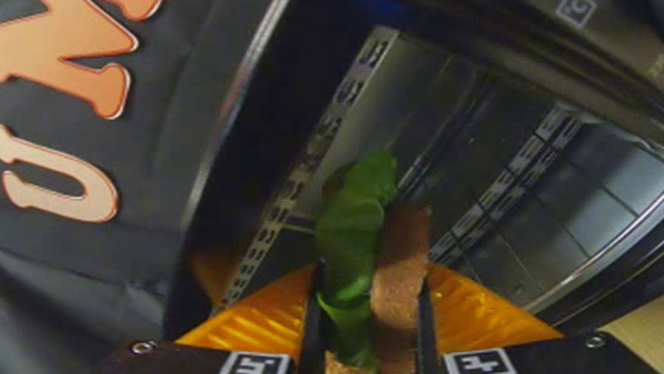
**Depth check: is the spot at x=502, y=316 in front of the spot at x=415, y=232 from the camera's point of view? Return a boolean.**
true

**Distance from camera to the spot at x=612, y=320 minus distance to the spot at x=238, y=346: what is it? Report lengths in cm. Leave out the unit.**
4.6

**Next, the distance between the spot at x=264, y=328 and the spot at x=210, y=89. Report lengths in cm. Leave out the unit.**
51.9

